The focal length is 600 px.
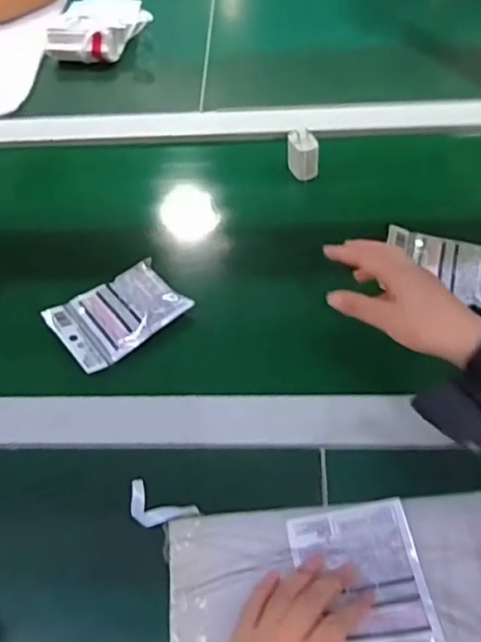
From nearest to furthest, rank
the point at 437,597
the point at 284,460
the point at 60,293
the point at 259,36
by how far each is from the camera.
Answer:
1. the point at 437,597
2. the point at 284,460
3. the point at 60,293
4. the point at 259,36

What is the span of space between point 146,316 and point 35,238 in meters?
0.767

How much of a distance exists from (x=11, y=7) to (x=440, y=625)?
109.3 cm

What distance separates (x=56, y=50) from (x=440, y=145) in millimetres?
710

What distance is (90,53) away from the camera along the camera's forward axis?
2.947ft

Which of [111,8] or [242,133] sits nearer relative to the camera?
[242,133]

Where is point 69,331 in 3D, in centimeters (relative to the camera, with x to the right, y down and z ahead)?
(-18.0, 1.1, 62.6)

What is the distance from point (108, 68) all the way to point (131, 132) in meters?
0.173

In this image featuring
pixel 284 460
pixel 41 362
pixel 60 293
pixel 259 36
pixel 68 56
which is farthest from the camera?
pixel 259 36

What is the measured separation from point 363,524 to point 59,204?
105.8cm

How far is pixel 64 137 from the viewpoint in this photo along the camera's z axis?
80.7 cm

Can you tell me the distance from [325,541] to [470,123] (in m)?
0.546

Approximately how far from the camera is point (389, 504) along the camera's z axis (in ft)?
1.622

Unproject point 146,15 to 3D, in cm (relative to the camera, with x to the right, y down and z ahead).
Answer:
(-15.2, -49.1, 96.2)

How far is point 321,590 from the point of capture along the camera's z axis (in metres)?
0.452

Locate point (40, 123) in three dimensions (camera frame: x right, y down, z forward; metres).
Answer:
(-0.274, -0.269, 0.816)

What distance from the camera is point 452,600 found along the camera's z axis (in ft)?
1.462

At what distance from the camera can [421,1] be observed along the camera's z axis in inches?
43.13

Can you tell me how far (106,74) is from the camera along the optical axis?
0.919m

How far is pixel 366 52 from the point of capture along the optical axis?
35.52 inches

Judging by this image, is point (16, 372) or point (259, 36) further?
point (259, 36)

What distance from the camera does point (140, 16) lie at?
955mm

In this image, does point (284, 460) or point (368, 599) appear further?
point (284, 460)
